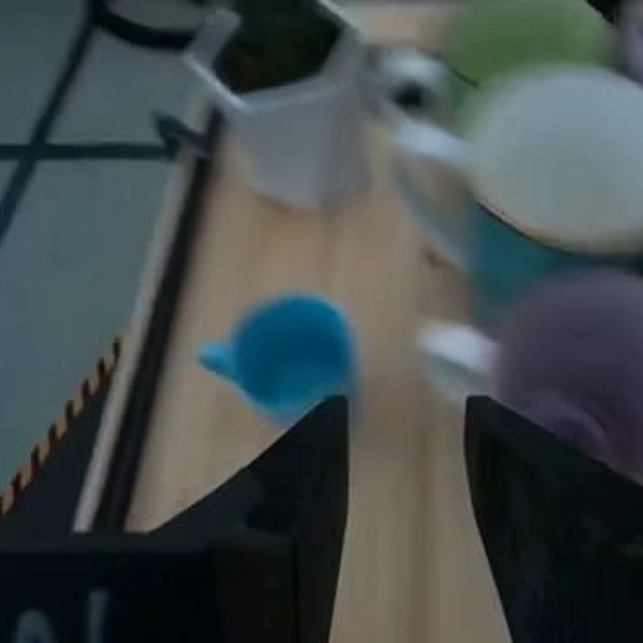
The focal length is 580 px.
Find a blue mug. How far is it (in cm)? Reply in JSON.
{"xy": [284, 358], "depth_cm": 42.5}
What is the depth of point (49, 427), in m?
1.419
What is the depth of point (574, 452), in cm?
8.2
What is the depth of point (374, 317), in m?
0.495
